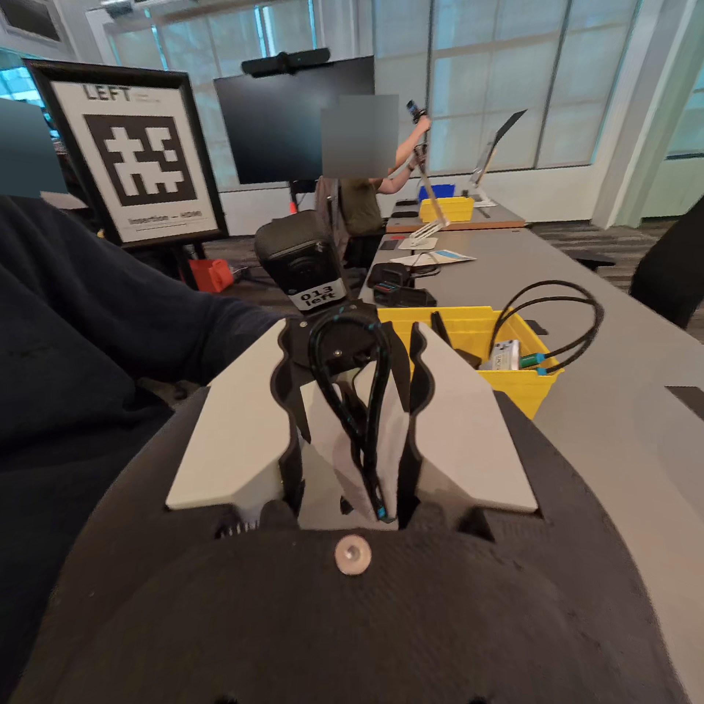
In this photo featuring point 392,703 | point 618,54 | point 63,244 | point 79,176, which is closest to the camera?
point 392,703

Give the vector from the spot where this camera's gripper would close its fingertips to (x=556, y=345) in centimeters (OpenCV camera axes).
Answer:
(43.9, 0.1, 48.2)

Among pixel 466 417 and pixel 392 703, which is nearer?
pixel 392 703

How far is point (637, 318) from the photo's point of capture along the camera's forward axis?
695 mm

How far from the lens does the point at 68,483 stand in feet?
0.81

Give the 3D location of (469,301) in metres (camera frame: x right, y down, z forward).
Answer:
(0.340, -0.147, 0.855)

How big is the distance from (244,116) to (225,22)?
6.341 ft

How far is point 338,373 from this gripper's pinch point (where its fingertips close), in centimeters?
7.5

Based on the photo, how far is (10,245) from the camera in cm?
26.3

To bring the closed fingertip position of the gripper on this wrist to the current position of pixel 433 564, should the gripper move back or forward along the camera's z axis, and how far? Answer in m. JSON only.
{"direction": "back", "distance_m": 0.104}

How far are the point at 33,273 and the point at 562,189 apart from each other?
5.63 m

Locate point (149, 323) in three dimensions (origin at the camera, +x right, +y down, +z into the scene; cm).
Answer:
(-25.2, -3.5, 36.7)

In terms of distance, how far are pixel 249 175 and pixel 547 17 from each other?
3.92m

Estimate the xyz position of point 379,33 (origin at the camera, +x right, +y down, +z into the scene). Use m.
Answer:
(0.347, -4.045, 3.752)

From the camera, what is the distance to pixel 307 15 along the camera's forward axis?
145.35 inches

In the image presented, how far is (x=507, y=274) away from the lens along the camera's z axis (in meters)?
1.01

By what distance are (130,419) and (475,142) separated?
17.344 ft

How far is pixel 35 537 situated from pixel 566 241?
15.854 feet

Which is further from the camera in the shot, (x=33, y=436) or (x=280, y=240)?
(x=33, y=436)

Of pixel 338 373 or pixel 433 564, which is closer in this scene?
pixel 433 564

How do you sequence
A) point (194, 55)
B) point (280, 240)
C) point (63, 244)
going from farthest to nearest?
point (194, 55)
point (63, 244)
point (280, 240)

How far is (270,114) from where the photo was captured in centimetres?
314.1

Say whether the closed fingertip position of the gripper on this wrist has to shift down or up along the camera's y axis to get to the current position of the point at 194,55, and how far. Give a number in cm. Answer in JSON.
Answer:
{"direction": "up", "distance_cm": 408.7}

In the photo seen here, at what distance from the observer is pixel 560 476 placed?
6.7 centimetres

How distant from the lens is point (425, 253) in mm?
1302

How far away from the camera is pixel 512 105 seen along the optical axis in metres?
3.90

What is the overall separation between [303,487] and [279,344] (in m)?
0.33
